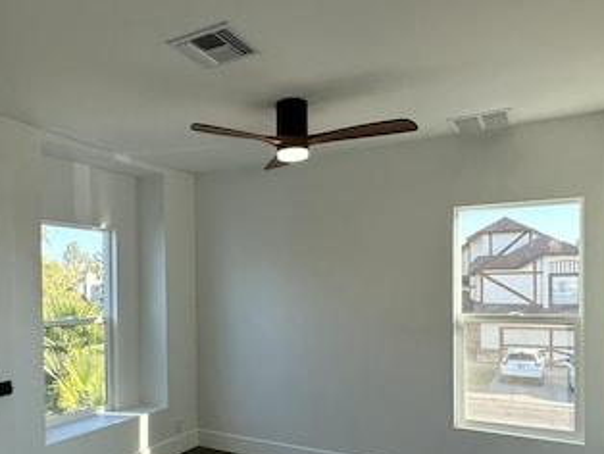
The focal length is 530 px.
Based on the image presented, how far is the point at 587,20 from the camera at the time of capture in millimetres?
2411

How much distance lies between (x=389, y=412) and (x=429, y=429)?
31 centimetres

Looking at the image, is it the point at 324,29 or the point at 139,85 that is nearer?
the point at 324,29

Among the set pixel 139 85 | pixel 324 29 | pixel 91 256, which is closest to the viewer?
pixel 324 29

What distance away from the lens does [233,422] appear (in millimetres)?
4557

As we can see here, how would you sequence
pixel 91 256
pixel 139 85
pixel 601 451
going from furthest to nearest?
pixel 91 256 → pixel 601 451 → pixel 139 85

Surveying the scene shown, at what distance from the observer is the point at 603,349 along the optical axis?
345cm

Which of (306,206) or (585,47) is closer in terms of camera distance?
(585,47)

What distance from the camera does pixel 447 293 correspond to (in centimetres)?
388

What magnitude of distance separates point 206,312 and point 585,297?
2936 mm

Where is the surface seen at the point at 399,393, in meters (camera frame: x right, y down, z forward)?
(0.70, 1.26, 3.95)

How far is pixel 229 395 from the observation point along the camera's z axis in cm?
460

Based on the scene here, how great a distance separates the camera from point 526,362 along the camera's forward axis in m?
3.73

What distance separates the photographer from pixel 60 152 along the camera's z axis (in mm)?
3765

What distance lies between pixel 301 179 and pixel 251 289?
1.03 m

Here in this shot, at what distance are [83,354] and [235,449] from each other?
5.26ft

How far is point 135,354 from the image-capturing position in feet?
14.6

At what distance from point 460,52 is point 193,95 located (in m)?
1.34

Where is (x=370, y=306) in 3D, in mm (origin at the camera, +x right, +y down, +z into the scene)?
(495, 637, 4129)

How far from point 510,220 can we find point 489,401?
1.26 metres

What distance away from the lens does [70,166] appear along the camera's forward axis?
4.01 meters

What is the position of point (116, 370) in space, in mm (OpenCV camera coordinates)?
(-1608, 1237, 4253)

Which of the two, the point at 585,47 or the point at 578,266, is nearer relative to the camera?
the point at 585,47
